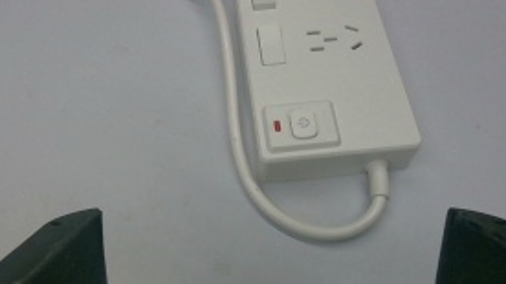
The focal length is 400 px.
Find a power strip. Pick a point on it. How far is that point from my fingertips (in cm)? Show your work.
Where the fingertips would meet: pixel (265, 226), depth ≈ 11.2 cm
Power strip: pixel (330, 107), depth ≈ 21.3 cm
Forward = object depth - fingertip depth = 21.3 - 11.2 = 10.1 cm
Right of the fingertips ≈ 4.3 cm
Down from the fingertips ≈ -5.8 cm
Distance = sqrt(forward^2 + right^2 + down^2) = sqrt(10.1^2 + 4.3^2 + (-5.8)^2) = 12.4 cm
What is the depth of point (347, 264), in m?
0.21
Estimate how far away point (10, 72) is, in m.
0.27
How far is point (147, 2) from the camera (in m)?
0.29
